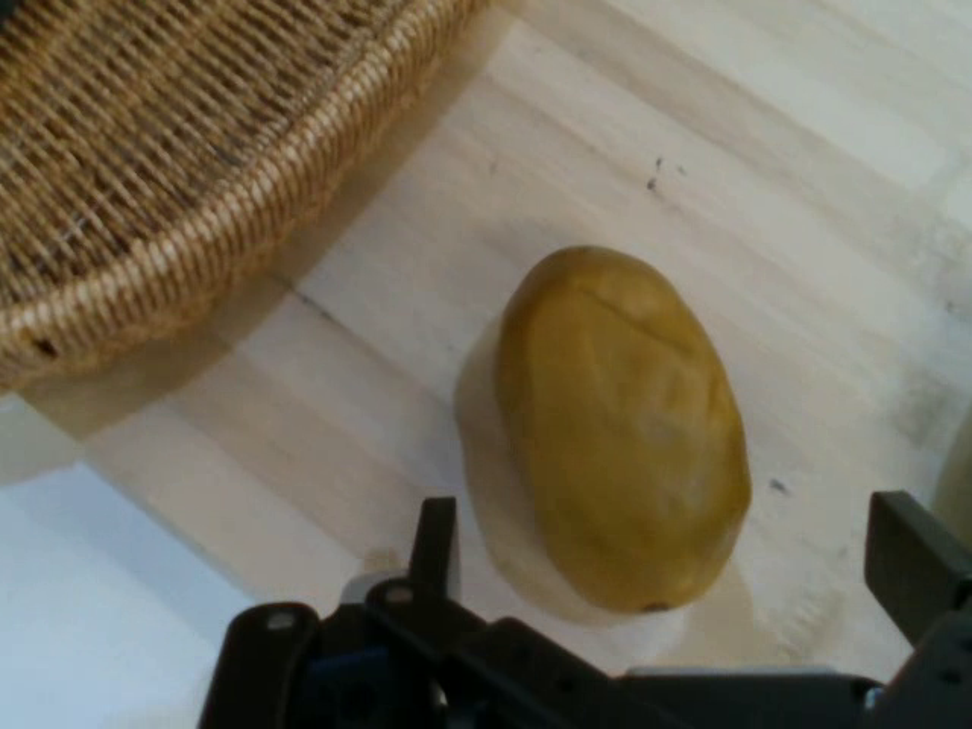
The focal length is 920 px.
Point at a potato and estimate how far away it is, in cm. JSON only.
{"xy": [623, 427], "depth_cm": 20.1}
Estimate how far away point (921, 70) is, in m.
0.303
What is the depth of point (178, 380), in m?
0.254
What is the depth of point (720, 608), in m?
0.240
